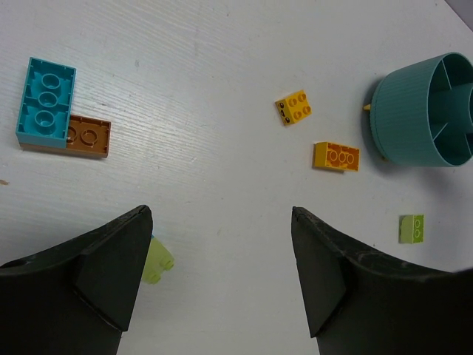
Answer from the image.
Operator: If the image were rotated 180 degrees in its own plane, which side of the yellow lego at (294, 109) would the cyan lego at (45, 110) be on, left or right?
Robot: right
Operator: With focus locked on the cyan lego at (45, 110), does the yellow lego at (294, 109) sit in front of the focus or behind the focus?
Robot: behind the focus
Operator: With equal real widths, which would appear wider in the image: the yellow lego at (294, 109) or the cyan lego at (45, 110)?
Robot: the cyan lego
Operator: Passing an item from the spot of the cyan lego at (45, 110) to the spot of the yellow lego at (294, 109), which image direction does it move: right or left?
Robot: right
